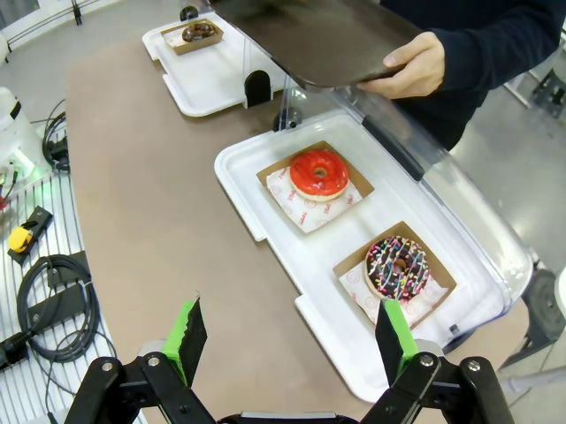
I'd like the distance from the camera to point column 112, row 326. Report lengths in inches. A rough figure will do. Answer: about 15 in
how far away is point column 254, row 345 from the camera in this shot
Report lengths in inches. A rough figure will do. Answer: about 16 in
Depth reading at point column 301, row 73 (inches)? A rough figure will do. Answer: about 13 in
depth from camera for point column 240, row 294
Report lengths in inches. A rough figure will do. Answer: about 17 in
Give me the depth of point column 443, row 402. Report lengths in inches. A rough figure will do. Answer: about 3 in
What's the depth to point column 166, row 91 (inches)? A rough figure will do. Answer: about 25 in
Give the depth of point column 461, row 359 relative to the camera. Report lengths in inches. A rough figure will do. Answer: about 15 in
I want to know how far point column 166, row 91 is from point column 443, row 402. Report lengths in inches. A rough figure will do. Answer: about 29 in
